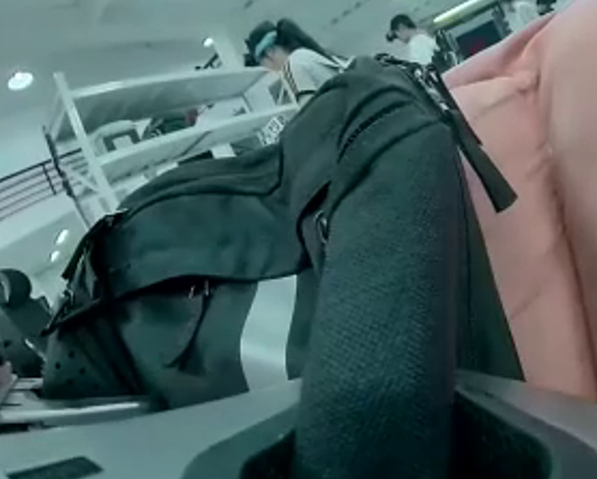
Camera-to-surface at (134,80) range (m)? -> The camera sees the surface at (134,80) at a depth of 2.08 m.
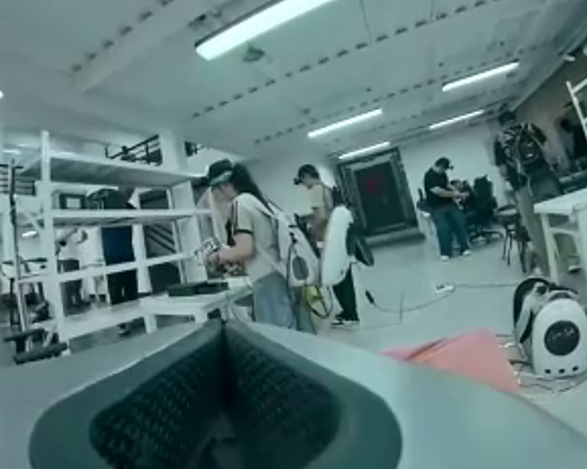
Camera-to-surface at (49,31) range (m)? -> The camera sees the surface at (49,31) at a depth of 1.60 m.
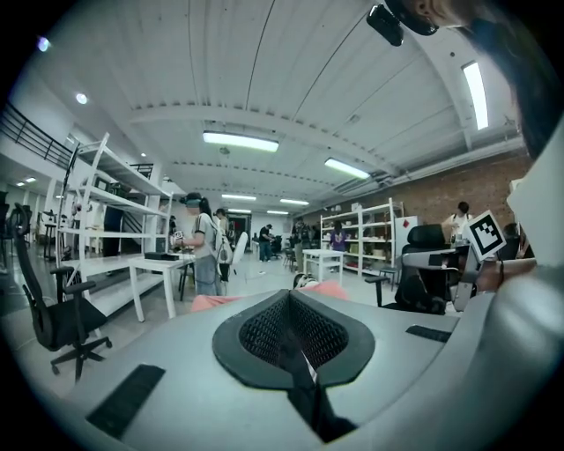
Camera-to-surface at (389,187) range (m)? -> The camera sees the surface at (389,187) at a depth of 3.28 m.
